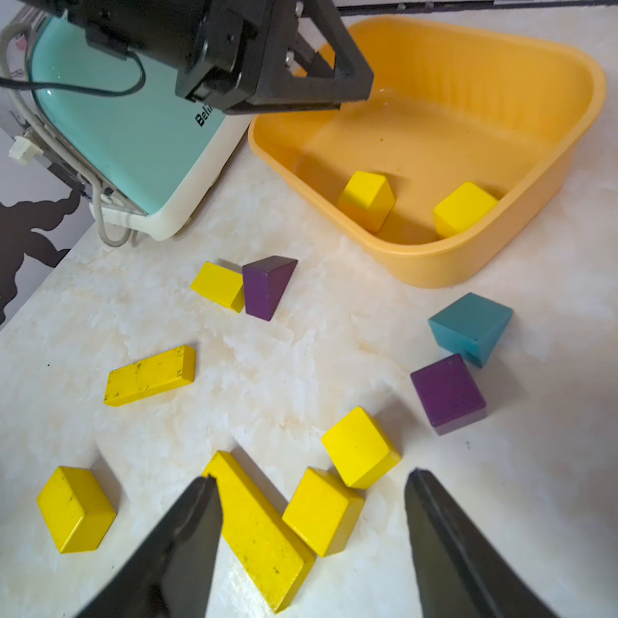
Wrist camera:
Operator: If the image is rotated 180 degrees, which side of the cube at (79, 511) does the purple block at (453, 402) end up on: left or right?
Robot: Left.
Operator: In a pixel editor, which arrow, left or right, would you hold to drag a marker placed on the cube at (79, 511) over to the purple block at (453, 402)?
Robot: Right.
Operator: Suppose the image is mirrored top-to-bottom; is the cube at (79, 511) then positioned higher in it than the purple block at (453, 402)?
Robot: Yes.
